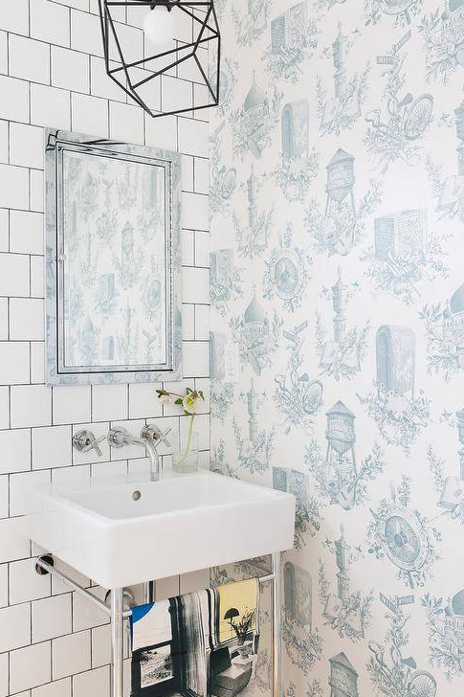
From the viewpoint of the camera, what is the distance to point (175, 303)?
2274 mm

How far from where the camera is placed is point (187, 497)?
215 centimetres

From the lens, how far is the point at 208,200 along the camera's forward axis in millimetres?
2380

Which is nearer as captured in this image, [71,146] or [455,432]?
[455,432]

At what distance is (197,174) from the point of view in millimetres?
2351

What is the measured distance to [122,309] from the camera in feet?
7.14

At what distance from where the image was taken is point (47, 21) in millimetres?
2013

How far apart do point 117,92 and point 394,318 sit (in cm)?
120

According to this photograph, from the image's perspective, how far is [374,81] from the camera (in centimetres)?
171

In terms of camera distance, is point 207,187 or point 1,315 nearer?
point 1,315

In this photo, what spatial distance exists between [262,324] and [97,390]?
1.90ft

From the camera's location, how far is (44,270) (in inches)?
79.2

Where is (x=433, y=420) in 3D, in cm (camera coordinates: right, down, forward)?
(48, 17, 156)

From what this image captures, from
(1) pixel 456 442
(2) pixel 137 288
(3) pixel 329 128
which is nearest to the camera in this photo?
(1) pixel 456 442

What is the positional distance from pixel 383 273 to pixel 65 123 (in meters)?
1.10

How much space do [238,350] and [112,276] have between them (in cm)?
49

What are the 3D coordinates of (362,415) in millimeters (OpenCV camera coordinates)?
(350, 179, 1757)

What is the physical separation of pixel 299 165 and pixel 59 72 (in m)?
0.80

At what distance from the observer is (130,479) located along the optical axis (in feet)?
7.00

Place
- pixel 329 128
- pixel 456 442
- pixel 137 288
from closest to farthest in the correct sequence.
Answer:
pixel 456 442
pixel 329 128
pixel 137 288

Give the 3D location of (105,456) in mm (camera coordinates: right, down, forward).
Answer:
(-413, 352, 2136)

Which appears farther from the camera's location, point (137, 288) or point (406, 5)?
point (137, 288)

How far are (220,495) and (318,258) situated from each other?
2.69 feet
